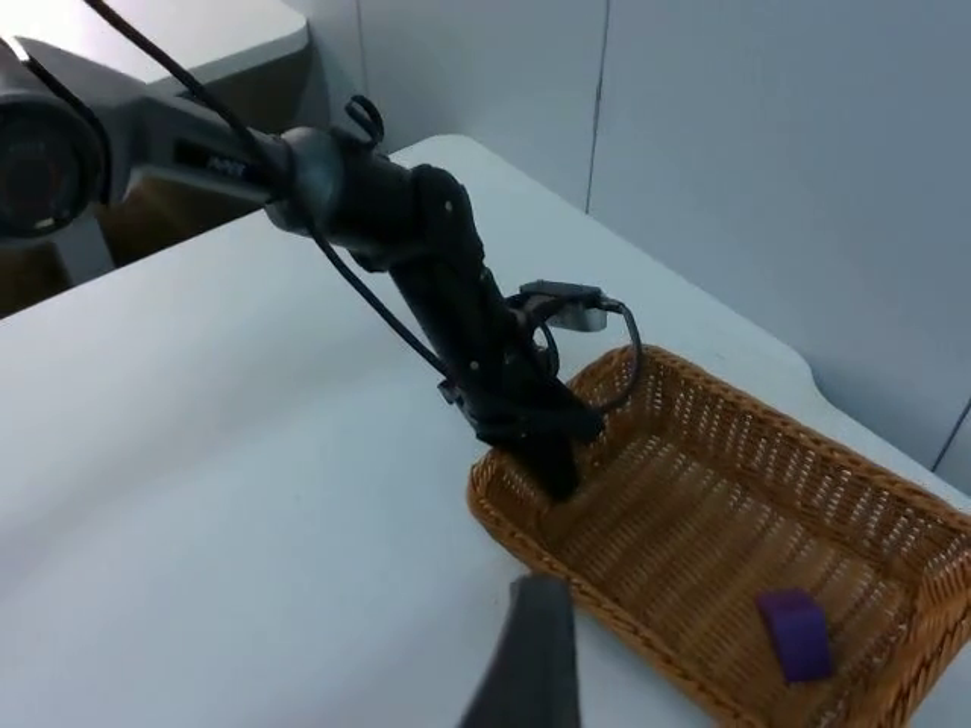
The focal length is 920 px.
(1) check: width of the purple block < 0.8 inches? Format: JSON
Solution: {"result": false}
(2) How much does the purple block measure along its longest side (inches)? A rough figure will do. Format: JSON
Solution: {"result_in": 2}
